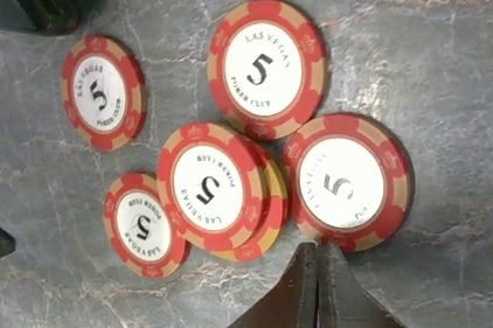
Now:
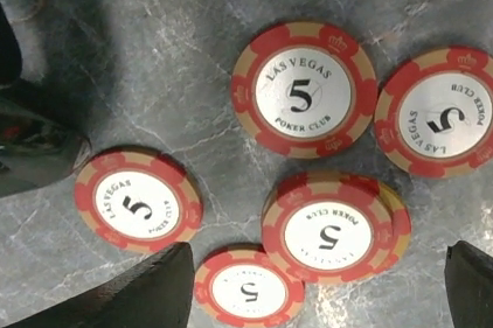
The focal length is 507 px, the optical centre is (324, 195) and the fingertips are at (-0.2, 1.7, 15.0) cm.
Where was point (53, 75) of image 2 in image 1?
out of view
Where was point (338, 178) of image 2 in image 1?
[237, 131]
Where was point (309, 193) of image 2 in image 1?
[206, 132]
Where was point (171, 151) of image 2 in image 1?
[142, 58]
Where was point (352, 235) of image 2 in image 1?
[226, 197]
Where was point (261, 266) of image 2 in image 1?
[160, 205]
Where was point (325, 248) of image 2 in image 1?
[201, 199]
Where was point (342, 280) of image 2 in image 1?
[207, 249]
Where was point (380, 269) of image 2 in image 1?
[241, 255]
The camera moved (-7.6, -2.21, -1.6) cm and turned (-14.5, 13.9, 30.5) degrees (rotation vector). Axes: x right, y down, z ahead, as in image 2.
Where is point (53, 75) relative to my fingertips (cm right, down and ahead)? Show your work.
Match in image 1: out of view, so can't triangulate
Depth by eye ≈ 13.8 cm
Right of the camera = (x - centre x) · depth / focal length = (53 - 324) · 13.8 / 507 = -7.4 cm
Down from the camera = (y - centre y) · depth / focal length = (75 - 195) · 13.8 / 507 = -3.3 cm
Offset = (right, down, depth) - fingertips = (-7.4, -3.3, 13.8) - (-0.2, 1.7, 15.0) = (-7.2, -5.0, -1.2) cm
Between the fingers? no
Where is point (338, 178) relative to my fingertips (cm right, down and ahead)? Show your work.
Match in image 1: (237, 131)
Lens distortion: small
Corrected for the turn = (237, 131) rotated by (14.5, -13.9, -30.5) degrees = (38, 86)
Disparity in x = 38 - 338 = -300 px
Pixels from centre = 38 - 324 = -286 px
Depth = (focal length · move right - pixels from centre · move ahead) / disparity = (507 · (-7.6) - (-286) · (-1.6)) / (-300) = (-3853.2 - 457.6) / (-300) = -4310.8 / (-300) = 14.4 cm
Right of the camera = (x - centre x) · depth / focal length = (338 - 324) · 14.4 / 507 = 0.4 cm
Down from the camera = (y - centre y) · depth / focal length = (178 - 195) · 14.4 / 507 = -0.5 cm
Offset = (right, down, depth) - fingertips = (0.4, -0.5, 14.4) - (-0.2, 1.7, 15.0) = (0.6, -2.2, -0.6) cm
Between the fingers? maybe
